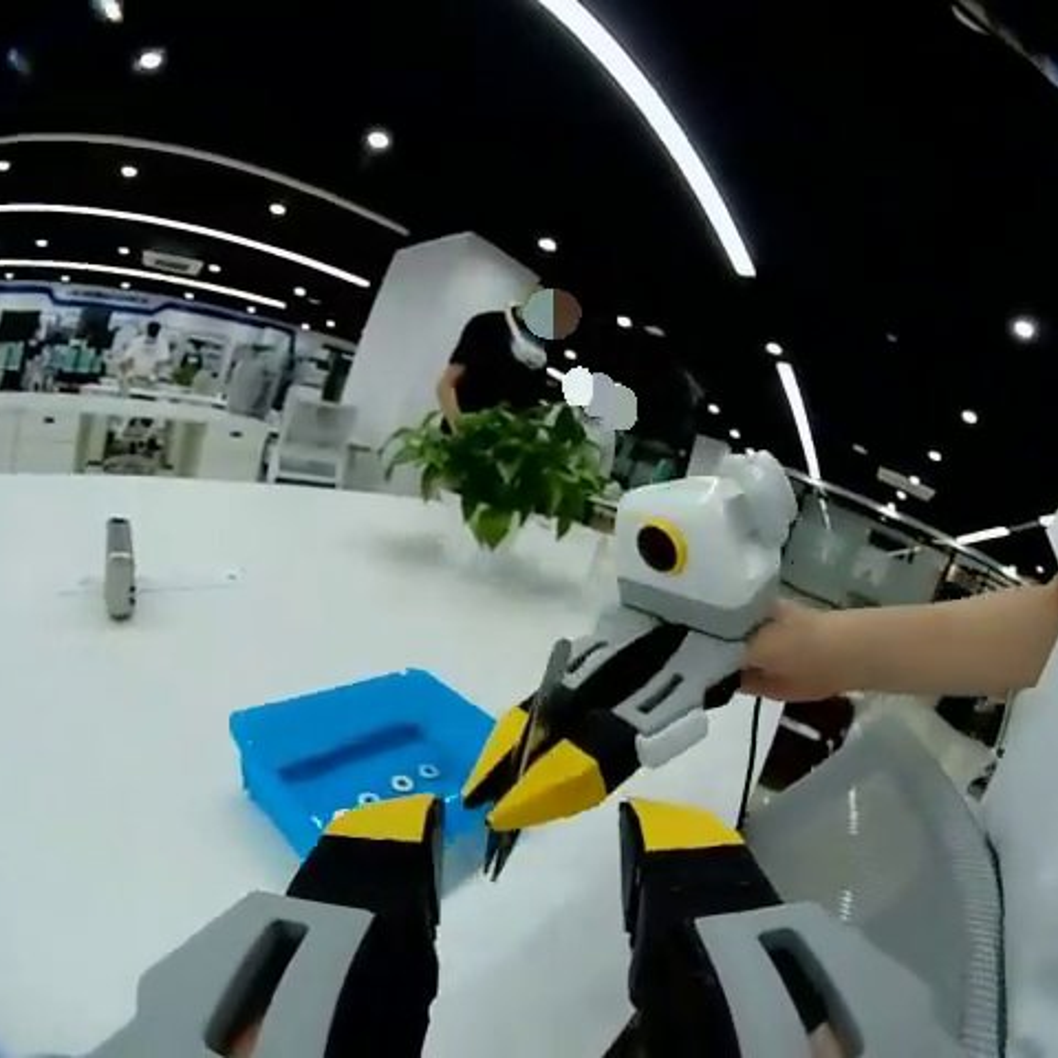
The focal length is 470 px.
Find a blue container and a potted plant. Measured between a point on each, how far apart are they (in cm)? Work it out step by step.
Blue container: pixel (386, 737), depth ≈ 33.1 cm
Potted plant: pixel (514, 463), depth ≈ 71.1 cm
Difference in the image plane ≈ 30.9 cm
Depth difference = 71.1 - 33.1 = 38.0 cm
Total distance = √(difference in the image plane² + depth difference²) = √(30.9² + 38.0²) = 49.0 cm
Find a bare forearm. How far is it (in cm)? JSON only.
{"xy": [931, 638], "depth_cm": 20.1}
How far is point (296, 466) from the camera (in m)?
2.549
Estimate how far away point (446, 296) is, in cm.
275.7
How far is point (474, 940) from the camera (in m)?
0.191
